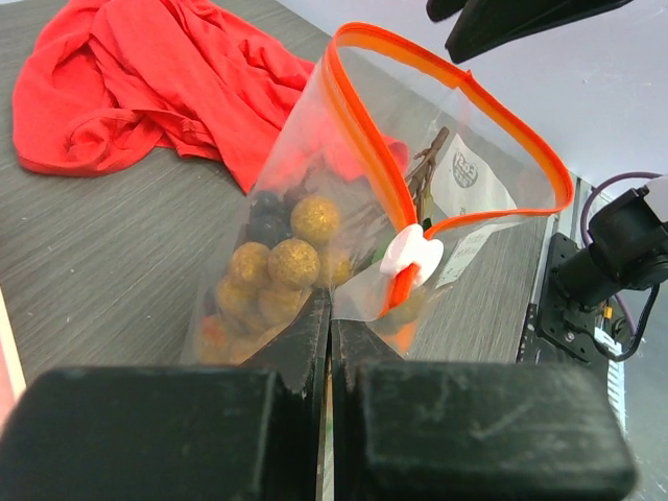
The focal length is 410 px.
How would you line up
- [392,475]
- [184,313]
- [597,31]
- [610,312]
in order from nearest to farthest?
[392,475], [184,313], [610,312], [597,31]

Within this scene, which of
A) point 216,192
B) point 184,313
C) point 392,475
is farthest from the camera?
point 216,192

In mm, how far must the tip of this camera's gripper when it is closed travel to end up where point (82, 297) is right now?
247

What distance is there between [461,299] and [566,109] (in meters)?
0.444

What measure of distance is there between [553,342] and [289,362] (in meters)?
0.462

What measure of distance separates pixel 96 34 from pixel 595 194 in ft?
2.331

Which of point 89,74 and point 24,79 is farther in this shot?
point 89,74

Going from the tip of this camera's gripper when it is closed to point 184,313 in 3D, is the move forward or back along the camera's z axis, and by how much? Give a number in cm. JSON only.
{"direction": "forward", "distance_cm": 18.0}

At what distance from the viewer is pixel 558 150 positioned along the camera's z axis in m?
0.725

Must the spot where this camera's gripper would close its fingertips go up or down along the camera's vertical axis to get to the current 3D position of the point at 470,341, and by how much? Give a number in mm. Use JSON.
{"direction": "down", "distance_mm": 75}

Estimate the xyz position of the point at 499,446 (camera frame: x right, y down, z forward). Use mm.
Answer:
(12, 15, 30)

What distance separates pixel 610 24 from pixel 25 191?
0.752m

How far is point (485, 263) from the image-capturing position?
501 millimetres

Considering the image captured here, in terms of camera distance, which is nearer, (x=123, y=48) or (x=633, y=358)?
(x=123, y=48)

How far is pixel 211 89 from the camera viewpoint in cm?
46.0

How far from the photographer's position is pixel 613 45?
1.954 feet

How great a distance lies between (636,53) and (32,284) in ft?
2.590

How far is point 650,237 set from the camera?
398 mm

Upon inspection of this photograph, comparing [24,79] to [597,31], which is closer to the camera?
[24,79]

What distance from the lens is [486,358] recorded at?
41.3 cm

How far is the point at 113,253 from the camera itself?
13.30 inches

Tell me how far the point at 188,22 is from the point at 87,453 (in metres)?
0.574

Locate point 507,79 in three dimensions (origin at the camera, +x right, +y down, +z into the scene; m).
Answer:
(0.293, -0.292, 0.687)

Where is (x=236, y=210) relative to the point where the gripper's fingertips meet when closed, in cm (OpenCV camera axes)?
(-9.6, -5.9, 26.1)

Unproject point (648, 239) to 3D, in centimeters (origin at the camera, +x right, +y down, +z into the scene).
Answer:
(31.0, -1.2, 39.8)

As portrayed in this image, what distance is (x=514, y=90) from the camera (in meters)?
0.692

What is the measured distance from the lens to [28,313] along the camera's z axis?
28.8cm
